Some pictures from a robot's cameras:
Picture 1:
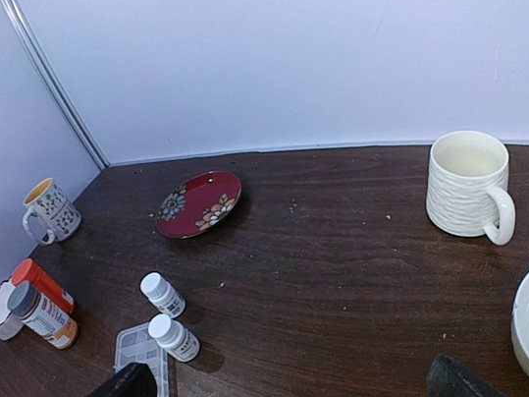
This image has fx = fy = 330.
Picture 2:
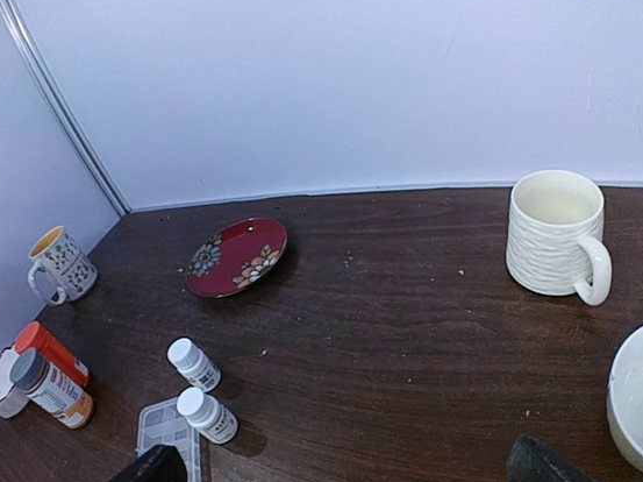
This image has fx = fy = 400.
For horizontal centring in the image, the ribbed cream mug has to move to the left.
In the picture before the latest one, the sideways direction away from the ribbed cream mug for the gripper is left.
